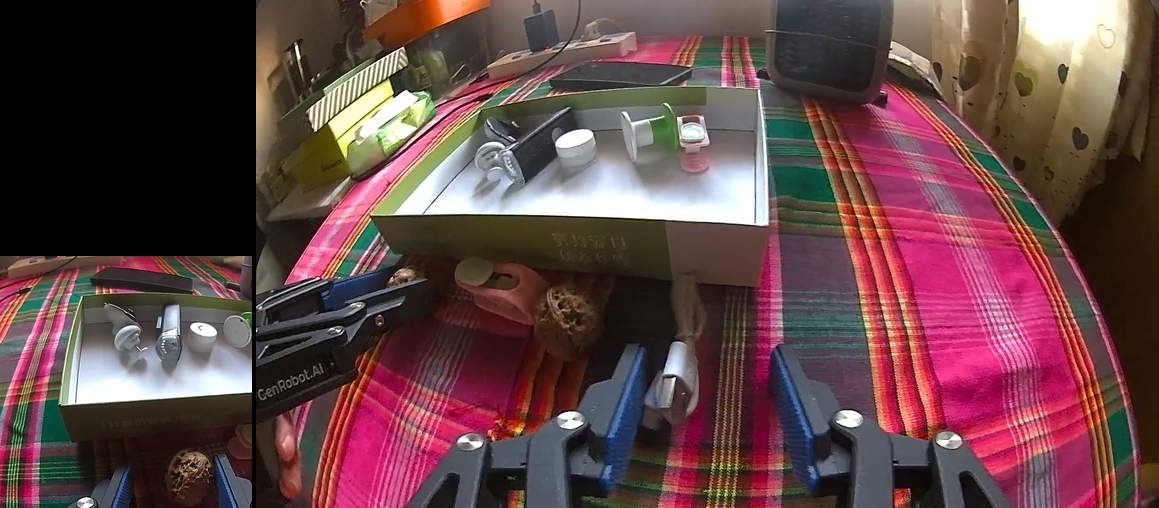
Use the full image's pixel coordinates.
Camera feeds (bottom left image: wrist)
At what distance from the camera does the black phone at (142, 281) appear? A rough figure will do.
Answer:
roughly 0.31 metres
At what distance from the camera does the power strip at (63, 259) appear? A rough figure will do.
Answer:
roughly 0.40 metres
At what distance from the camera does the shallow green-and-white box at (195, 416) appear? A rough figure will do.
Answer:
roughly 0.13 metres
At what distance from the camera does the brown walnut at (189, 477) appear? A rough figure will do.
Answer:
roughly 0.10 metres
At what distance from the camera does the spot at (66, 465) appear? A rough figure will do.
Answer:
roughly 0.13 metres
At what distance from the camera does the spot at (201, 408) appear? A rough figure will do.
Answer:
roughly 0.12 metres
